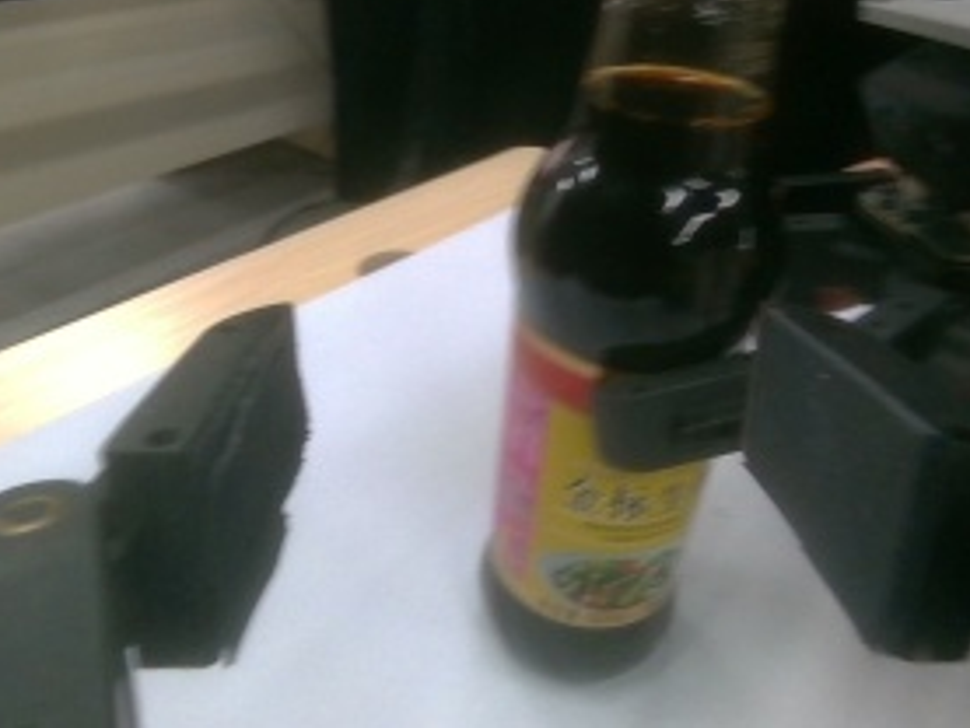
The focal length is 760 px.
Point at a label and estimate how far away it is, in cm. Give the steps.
Location: (593, 519)
Endpoints: (503, 472), (694, 494)
Size in pixels = √((694 − 503)² + (494 − 472)²) = 192 px
Real size ≈ 5.2 cm
Depth = focal length × real size ÷ size in pixels = 760 × 5.2 ÷ 192 = 20.6 cm
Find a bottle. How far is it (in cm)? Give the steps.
Location: (646, 253)
Endpoints: (514, 257), (760, 293)
Size in pixels = √((760 − 514)² + (293 − 257)²) = 249 px
Real size ≈ 5.6 cm
Depth = focal length × real size ÷ size in pixels = 760 × 5.6 ÷ 249 = 17.1 cm
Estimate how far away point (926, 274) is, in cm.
18.5
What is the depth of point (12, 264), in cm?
168.1
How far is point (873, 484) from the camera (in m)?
0.074
